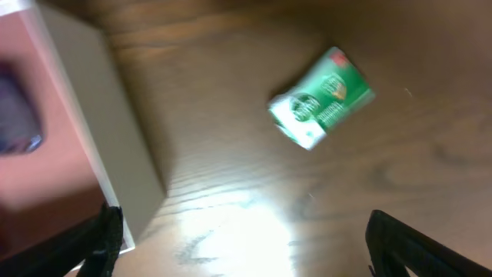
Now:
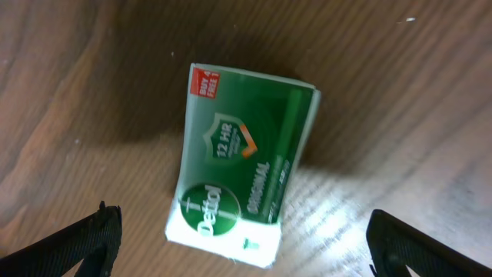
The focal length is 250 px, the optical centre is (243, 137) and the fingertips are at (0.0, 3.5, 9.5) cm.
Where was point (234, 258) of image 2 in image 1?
[293, 137]
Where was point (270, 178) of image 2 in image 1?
[337, 110]
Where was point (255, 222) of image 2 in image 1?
[319, 125]
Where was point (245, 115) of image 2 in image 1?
[347, 82]
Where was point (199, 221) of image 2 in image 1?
[295, 109]
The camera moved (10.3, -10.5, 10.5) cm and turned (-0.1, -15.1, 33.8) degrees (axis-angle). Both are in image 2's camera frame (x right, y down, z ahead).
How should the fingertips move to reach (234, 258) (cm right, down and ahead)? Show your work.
Same point in image 1: (293, 137)
Lens distortion: small
With the camera's turn undone = (293, 137) rotated by (0.1, 15.1, -33.8) degrees = (353, 86)
Parallax in y = 86 - 258 = -172 px
Pixels from centre = 86 - 137 = -51 px
Depth = (focal length * move down - pixels from centre * move ahead) / parallax = (250 * (-10.5) - (-51) * 10.5) / (-172) = (-2625 - (-535.5)) / (-172) = -2089.5 / (-172) = 12.1 cm
Right of the camera = (x - centre x) * depth / focal length = (234 - 243) * 12.1 / 250 = -0.4 cm
Down from the camera = (y - centre y) * depth / focal length = (258 - 137) * 12.1 / 250 = 5.9 cm
Offset = (right, down, depth) - fingertips = (-0.4, 5.9, 12.1) - (0.0, 3.5, 9.5) = (-0.4, 2.4, 2.6) cm
Between the fingers? no
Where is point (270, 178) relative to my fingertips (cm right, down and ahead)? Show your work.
Same point in image 1: (337, 110)
Lens distortion: small
With the camera's turn undone = (337, 110) rotated by (0.1, 15.1, -33.8) degrees = (381, 31)
Parallax in y = 31 - 178 = -147 px
Pixels from centre = 31 - 137 = -106 px
Depth = (focal length * move down - pixels from centre * move ahead) / parallax = (250 * (-10.5) - (-106) * 10.5) / (-147) = (-2625 - (-1113)) / (-147) = -1512 / (-147) = 10.3 cm
Right of the camera = (x - centre x) * depth / focal length = (270 - 243) * 10.3 / 250 = 1.1 cm
Down from the camera = (y - centre y) * depth / focal length = (178 - 137) * 10.3 / 250 = 1.7 cm
Offset = (right, down, depth) - fingertips = (1.1, 1.7, 10.3) - (0.0, 3.5, 9.5) = (1.1, -1.8, 0.8) cm
Between the fingers? maybe
